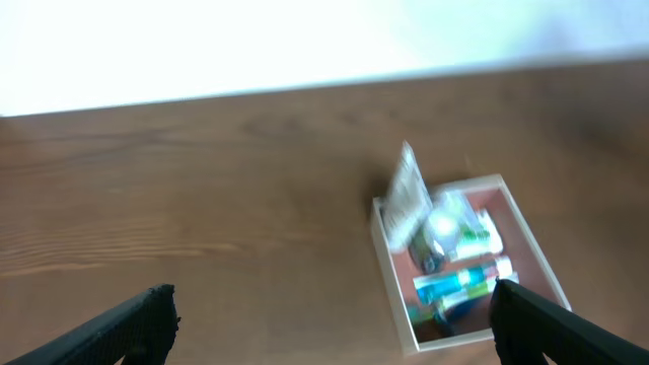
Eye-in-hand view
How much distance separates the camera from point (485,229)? 49 centimetres
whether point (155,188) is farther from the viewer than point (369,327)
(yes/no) yes
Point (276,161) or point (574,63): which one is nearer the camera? point (276,161)
